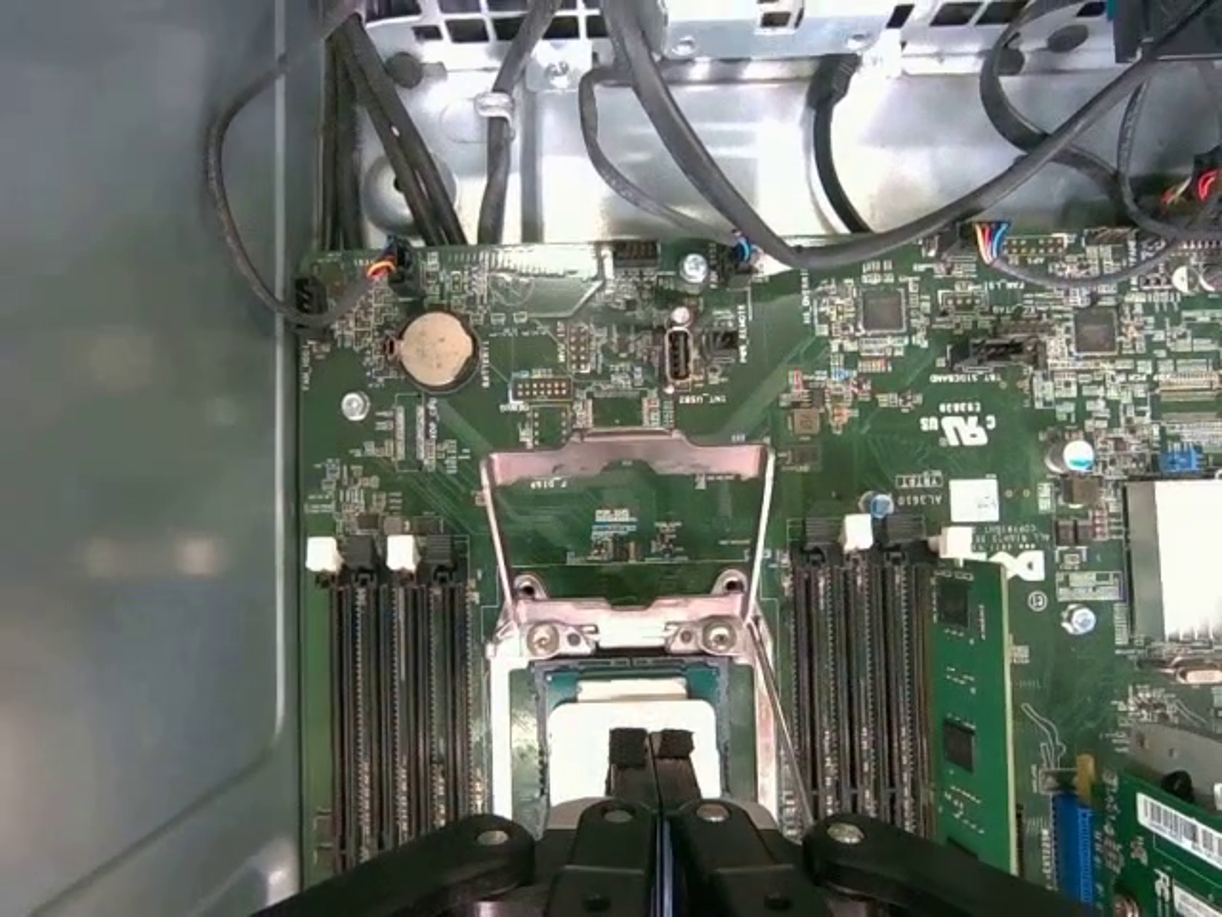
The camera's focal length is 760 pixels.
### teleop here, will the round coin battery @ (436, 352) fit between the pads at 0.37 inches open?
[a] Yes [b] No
b

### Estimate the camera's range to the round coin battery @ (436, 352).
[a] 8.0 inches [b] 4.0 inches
a

